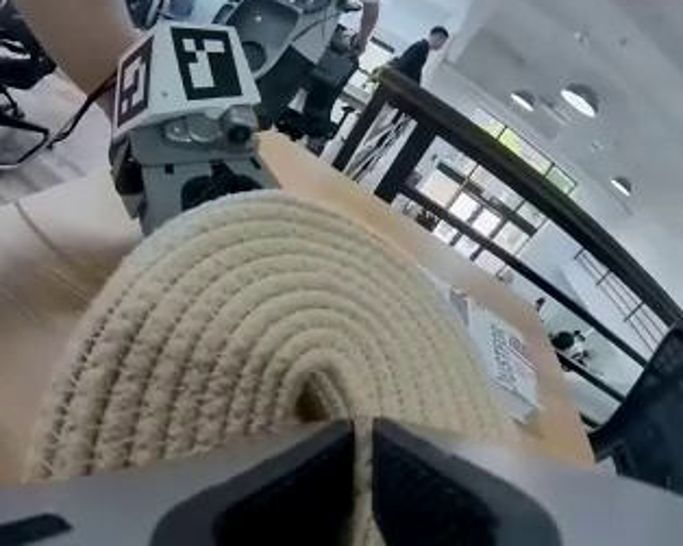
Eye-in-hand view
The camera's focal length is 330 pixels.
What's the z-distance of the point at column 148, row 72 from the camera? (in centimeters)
17.6cm

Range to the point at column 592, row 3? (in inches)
106.2in

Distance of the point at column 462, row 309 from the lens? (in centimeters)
46.9cm

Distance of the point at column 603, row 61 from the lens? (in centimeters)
349.9cm

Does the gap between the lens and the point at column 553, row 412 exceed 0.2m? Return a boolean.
True

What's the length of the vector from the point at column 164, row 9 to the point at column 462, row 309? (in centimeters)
614.1cm

